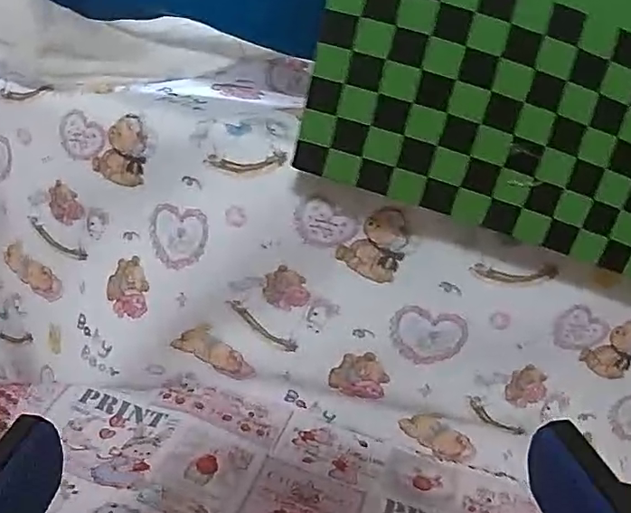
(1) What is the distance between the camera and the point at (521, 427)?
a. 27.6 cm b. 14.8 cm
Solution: a
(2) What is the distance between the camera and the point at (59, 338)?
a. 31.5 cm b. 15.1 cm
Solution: a
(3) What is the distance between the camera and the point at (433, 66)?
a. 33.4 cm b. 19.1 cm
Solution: b
